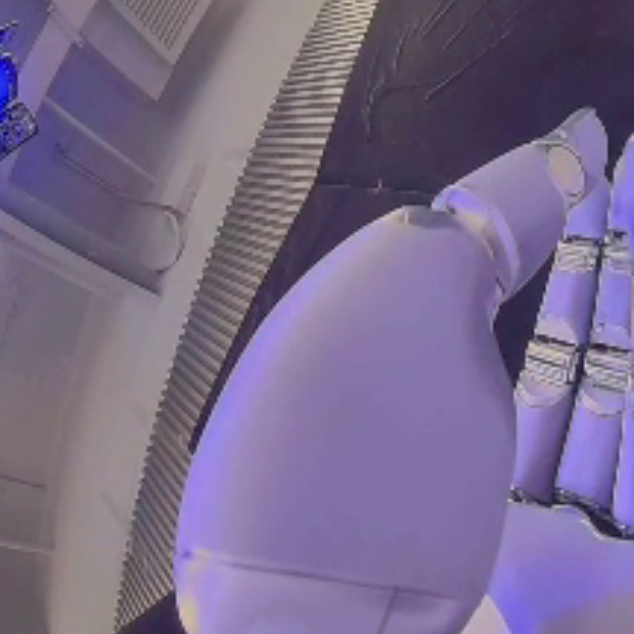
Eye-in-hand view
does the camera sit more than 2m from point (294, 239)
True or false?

False

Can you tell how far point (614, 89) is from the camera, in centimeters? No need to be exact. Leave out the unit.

74

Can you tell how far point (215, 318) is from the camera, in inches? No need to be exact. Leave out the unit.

70

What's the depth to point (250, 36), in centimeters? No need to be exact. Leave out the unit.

203

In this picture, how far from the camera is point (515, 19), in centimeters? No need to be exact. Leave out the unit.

102

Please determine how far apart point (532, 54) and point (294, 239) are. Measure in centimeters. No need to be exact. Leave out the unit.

98

